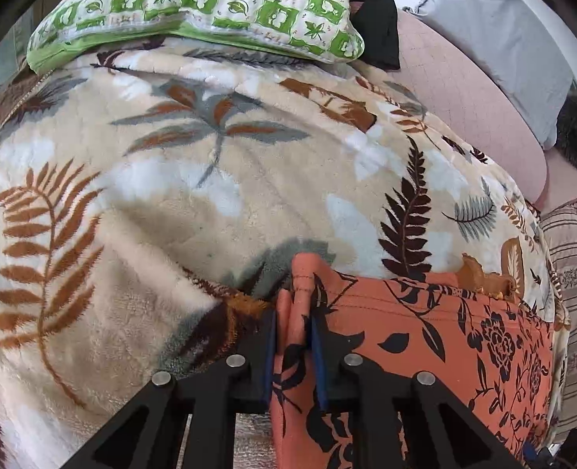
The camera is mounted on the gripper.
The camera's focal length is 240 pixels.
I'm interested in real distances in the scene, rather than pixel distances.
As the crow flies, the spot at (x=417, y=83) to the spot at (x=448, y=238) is 32.1cm.
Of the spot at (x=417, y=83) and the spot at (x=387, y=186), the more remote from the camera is the spot at (x=417, y=83).
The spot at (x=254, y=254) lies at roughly 14.0cm from the camera.
